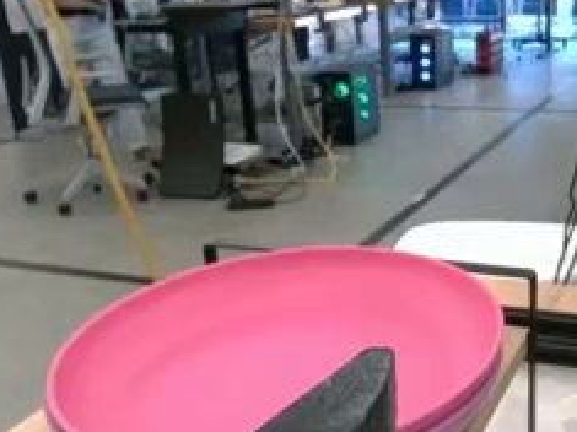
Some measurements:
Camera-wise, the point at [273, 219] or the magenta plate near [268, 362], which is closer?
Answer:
The magenta plate near [268, 362].
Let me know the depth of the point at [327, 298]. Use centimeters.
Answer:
42 centimeters.
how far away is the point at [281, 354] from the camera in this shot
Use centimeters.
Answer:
40 centimeters.
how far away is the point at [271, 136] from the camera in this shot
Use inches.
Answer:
187 inches.
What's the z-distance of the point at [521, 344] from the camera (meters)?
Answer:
0.40 meters.
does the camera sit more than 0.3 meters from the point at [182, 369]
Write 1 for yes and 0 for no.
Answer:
1
